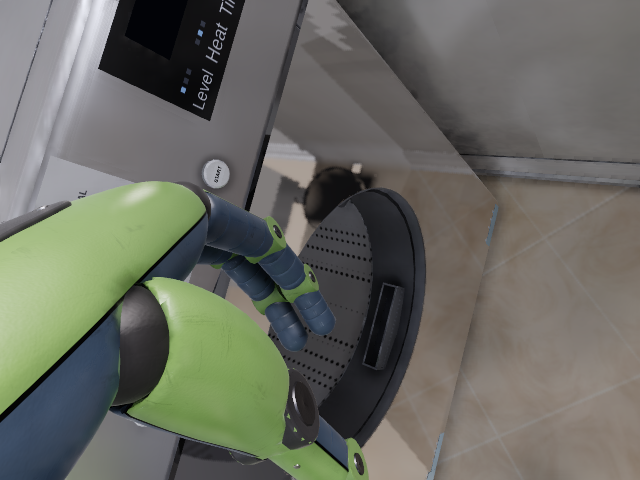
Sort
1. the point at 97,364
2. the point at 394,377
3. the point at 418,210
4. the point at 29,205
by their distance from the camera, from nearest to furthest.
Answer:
the point at 97,364, the point at 29,205, the point at 418,210, the point at 394,377

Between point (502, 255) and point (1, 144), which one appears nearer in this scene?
point (1, 144)

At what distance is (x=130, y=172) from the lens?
0.32 m

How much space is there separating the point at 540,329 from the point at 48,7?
1.03m

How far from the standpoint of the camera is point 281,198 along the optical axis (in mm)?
419

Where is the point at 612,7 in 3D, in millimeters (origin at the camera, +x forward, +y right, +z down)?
(478, 330, -263)

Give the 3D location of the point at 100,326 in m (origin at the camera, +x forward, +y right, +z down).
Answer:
(0.066, -0.034, 0.014)

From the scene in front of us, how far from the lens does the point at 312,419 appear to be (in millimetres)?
118

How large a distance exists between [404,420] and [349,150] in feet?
1.78

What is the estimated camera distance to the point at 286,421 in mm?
109

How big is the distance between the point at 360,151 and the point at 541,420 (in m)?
0.78

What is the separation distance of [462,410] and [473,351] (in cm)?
14.3

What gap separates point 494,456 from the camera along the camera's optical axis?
0.96 m

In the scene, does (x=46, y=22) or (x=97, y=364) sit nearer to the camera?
(x=97, y=364)

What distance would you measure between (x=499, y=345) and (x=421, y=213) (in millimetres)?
503

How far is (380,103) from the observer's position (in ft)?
1.75

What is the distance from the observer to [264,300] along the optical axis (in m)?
0.21

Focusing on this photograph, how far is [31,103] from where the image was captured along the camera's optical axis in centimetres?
29.8

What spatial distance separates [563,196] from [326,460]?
1.05m

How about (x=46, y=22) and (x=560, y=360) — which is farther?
(x=560, y=360)

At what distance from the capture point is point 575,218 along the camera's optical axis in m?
0.97

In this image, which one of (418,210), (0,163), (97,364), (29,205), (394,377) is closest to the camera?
(97,364)

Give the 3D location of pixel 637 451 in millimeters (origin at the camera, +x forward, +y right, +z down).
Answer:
(828, 621, 414)
